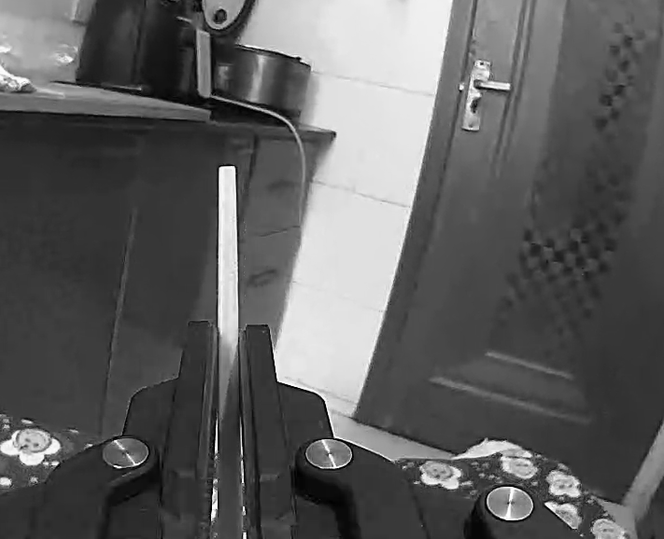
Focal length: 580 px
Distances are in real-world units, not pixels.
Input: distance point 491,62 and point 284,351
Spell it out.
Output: one hundred centimetres
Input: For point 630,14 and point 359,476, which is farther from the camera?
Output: point 630,14
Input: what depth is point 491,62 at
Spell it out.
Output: one hundred thirty-six centimetres
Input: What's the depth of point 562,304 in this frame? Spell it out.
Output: one hundred forty-three centimetres
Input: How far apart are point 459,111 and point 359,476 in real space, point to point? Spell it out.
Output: one hundred forty-three centimetres
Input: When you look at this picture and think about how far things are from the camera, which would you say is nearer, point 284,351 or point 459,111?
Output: point 459,111
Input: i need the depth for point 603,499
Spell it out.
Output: one hundred forty-eight centimetres
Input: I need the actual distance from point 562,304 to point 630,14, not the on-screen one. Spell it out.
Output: seventy-six centimetres
